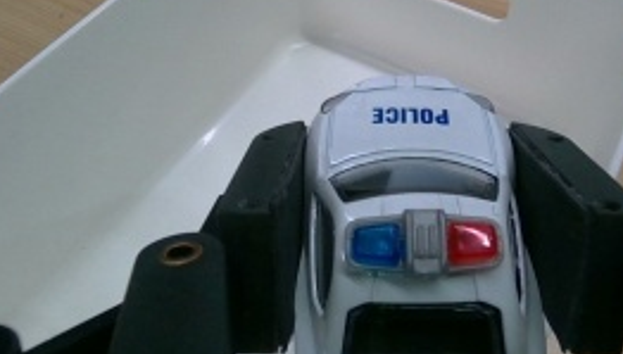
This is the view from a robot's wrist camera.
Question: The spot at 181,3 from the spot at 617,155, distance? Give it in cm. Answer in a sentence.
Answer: The distance is about 19.8 centimetres.

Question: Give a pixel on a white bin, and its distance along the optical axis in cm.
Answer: 39,146, 22.6 centimetres

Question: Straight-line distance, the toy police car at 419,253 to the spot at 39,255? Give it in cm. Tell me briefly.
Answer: Around 22.2 centimetres, point to point.

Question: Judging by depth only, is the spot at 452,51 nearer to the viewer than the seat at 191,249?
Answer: I'd need a view that shows the seat, and this one doesn't.

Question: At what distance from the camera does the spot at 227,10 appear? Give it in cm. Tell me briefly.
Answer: Roughly 26.9 centimetres.

